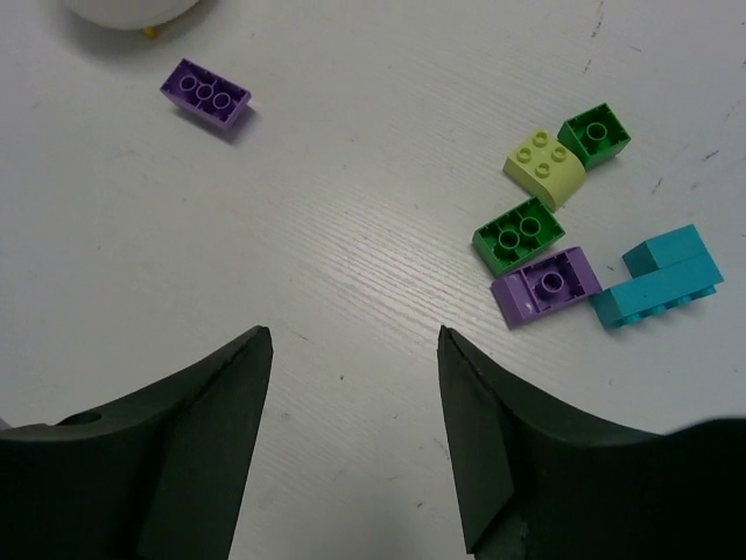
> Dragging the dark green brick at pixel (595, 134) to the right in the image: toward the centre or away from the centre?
Away from the centre
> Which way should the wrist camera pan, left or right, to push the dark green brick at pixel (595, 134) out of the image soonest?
Left
